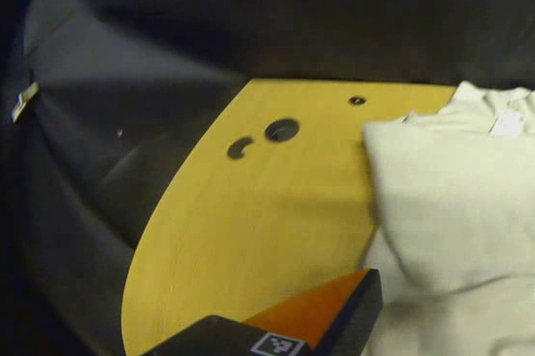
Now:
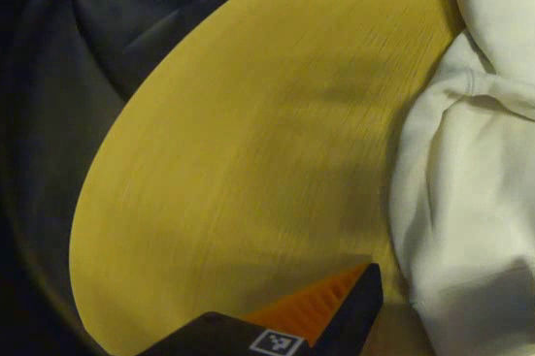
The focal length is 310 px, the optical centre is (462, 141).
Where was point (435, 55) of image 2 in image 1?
[361, 244]
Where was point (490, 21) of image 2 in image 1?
[400, 216]
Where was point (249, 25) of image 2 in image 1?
[209, 202]
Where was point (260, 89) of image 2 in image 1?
[237, 277]
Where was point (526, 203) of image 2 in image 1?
out of view
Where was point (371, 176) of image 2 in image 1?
hidden
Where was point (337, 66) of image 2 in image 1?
[288, 259]
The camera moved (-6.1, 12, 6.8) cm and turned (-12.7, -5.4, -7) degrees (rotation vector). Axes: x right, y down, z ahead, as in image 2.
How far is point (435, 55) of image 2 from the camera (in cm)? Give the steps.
In image 1: (361, 244)
Lens distortion: too large to triangulate
Estimated depth ~ 24.5 cm
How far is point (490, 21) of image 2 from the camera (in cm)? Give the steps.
In image 1: (400, 216)
Lens distortion: too large to triangulate
Estimated depth ~ 24.1 cm
